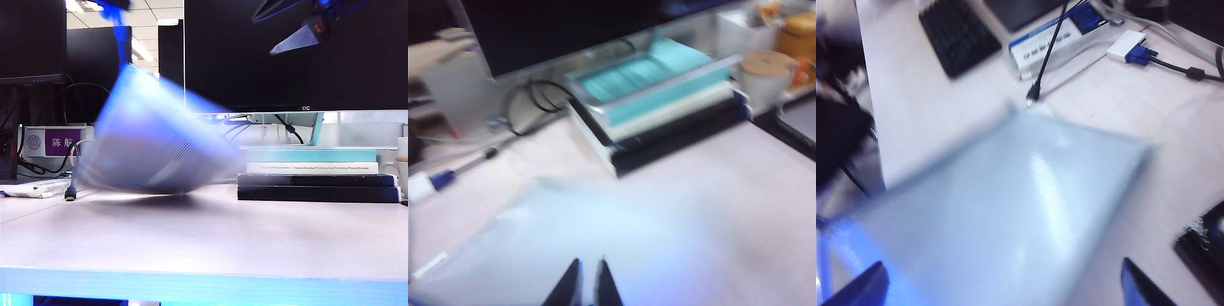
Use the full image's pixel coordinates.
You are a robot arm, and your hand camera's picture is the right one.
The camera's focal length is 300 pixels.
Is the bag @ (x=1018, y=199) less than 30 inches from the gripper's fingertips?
yes
